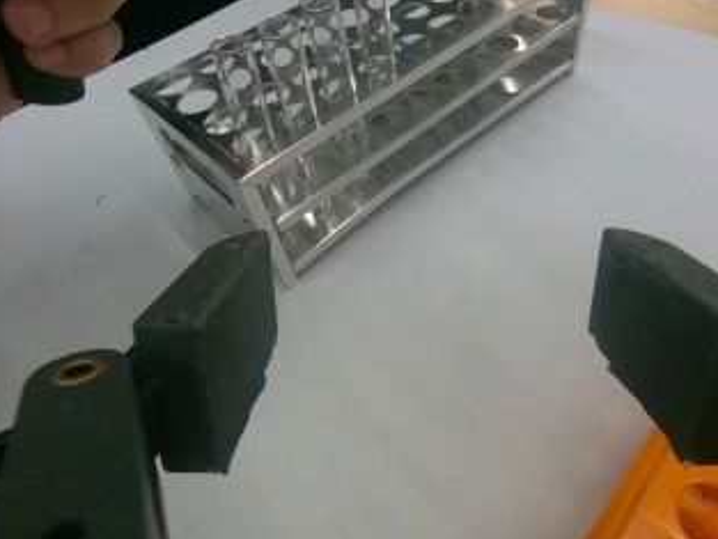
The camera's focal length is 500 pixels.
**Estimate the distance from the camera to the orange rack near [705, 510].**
12.3 cm

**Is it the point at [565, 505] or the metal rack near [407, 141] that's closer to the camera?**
The point at [565, 505]

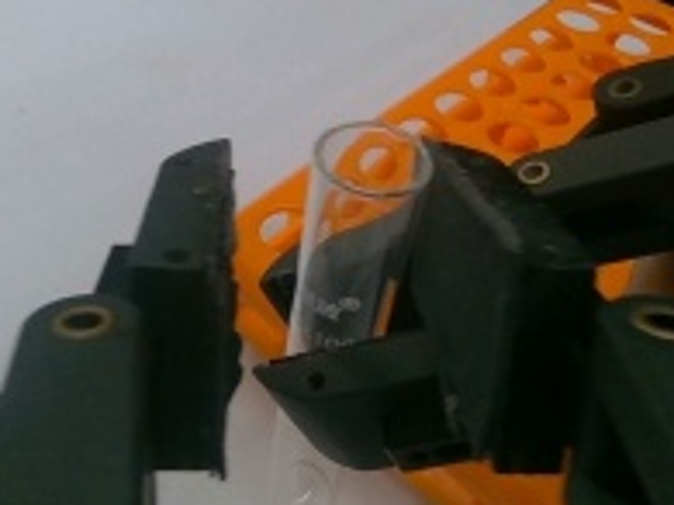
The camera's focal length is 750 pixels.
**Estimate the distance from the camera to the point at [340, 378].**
10.3 cm

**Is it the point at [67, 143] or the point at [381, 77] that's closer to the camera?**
The point at [67, 143]

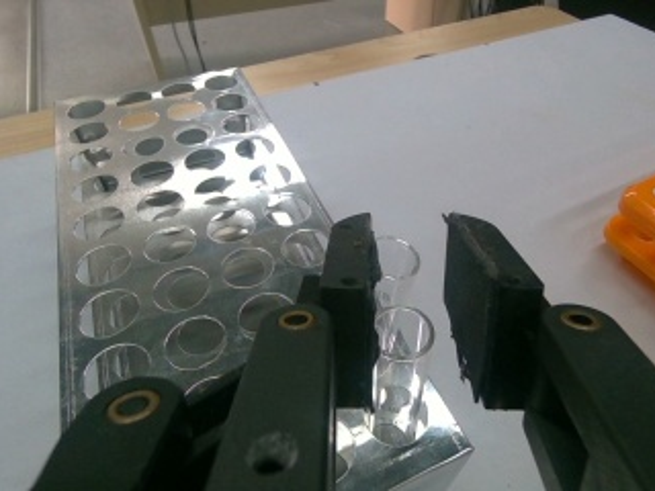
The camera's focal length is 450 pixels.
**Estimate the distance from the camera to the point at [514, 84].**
40.0 cm

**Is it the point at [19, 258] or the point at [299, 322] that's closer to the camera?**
The point at [299, 322]

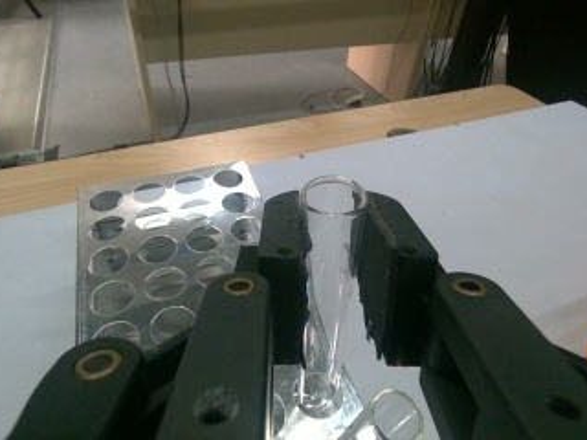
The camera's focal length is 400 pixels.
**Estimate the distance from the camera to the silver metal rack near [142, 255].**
19.6 cm

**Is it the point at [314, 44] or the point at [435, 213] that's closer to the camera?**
The point at [435, 213]

